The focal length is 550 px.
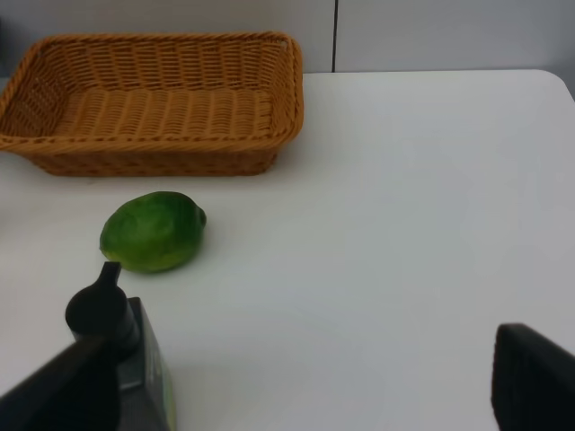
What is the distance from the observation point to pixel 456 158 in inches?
22.77

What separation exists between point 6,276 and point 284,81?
33.5 cm

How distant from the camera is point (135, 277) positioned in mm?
467

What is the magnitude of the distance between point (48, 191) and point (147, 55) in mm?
205

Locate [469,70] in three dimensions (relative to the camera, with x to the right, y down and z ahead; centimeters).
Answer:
(22.8, -18.8, 70.2)

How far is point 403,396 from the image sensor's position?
39.9 centimetres

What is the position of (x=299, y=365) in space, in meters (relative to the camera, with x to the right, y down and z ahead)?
(0.007, 0.111, 0.413)

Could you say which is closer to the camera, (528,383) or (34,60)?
(528,383)

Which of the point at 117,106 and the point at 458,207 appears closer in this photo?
the point at 458,207

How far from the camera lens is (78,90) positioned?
65.9 cm

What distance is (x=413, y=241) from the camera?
0.498 meters

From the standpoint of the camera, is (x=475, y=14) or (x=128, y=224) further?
(x=475, y=14)

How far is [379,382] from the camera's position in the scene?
1.329ft

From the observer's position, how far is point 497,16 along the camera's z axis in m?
0.654

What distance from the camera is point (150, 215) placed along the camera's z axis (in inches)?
17.63

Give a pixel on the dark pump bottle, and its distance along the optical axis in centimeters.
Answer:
(134,359), 29.7 centimeters

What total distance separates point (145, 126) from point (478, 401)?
0.442 meters

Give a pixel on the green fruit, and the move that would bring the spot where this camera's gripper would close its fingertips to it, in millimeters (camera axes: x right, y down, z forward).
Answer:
[154,232], offset (-112, -18, 322)

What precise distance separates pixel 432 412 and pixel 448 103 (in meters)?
0.381

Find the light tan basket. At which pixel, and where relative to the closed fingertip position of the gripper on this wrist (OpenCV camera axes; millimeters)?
(154, 161), offset (-133, -84, 406)
